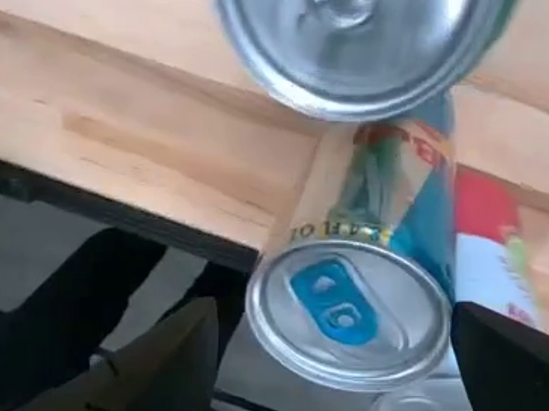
How far forward along the gripper's axis does the slim blue-topped can at (349, 317) sit relative to the gripper's fingertips? Round it. Reply in plain English.
Along the tool axis, the slim blue-topped can at (349, 317) sits beyond the tool tip by 1cm.

